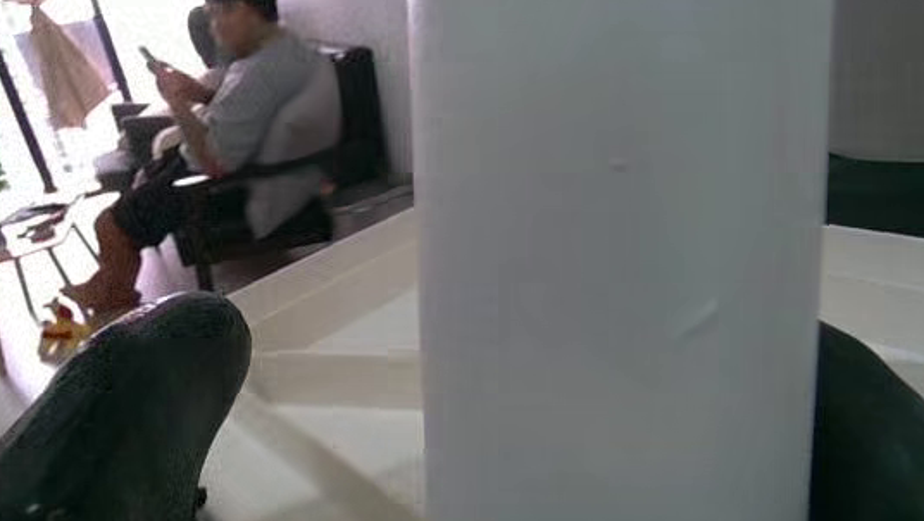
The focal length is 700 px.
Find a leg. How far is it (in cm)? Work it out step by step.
Location: (630, 273)
Edge pixels: (419, 255), (819, 255)
Size in the image = 819 - 419 = 400 px
Real size ≈ 3.5 cm
Distance = focal length · real size / size in the image = 700 · 3.5 / 400 = 6.1 cm
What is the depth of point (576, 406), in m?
0.059
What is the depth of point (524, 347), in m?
0.059
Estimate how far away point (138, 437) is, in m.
0.067
